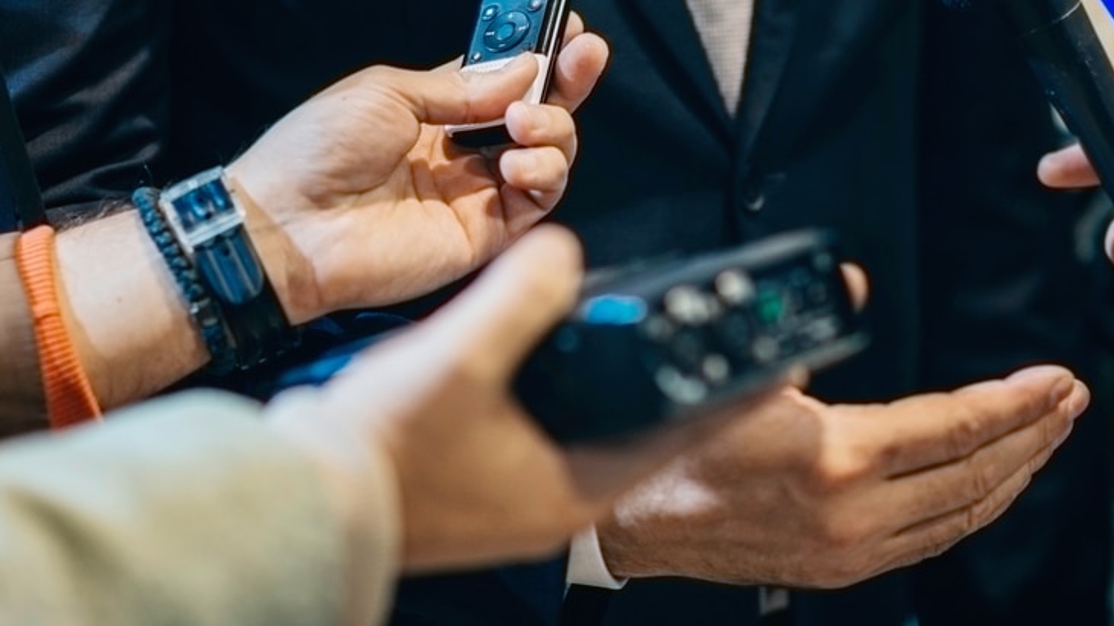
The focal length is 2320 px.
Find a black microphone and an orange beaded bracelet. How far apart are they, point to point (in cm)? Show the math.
Black microphone: pixel (1040, 8), depth ≈ 87.2 cm
Orange beaded bracelet: pixel (54, 334), depth ≈ 82.1 cm
Offset across the image ≈ 37.7 cm
Depth offset = 87.2 - 82.1 = 5.1 cm
Total distance = √(offset across the image² + depth offset²) = √(37.7² + 5.1²) = 38.0 cm
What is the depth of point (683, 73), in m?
1.05
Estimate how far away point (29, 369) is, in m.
0.81
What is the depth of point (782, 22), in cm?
107.0
